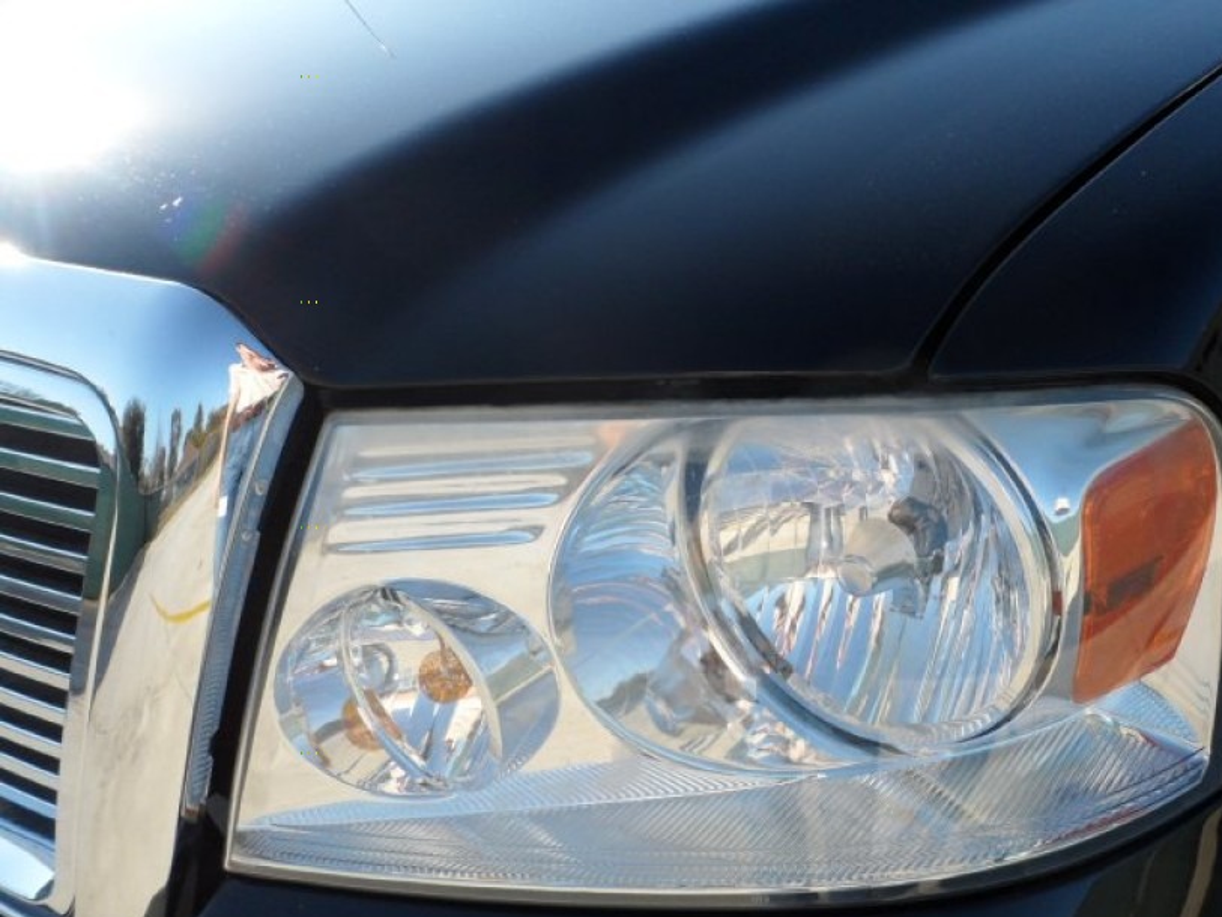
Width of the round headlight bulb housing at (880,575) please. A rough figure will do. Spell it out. Seventeen centimetres
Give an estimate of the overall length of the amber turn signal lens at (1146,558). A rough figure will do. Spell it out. Twelve centimetres
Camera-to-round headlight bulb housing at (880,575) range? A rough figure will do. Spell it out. One hundred nineteen centimetres
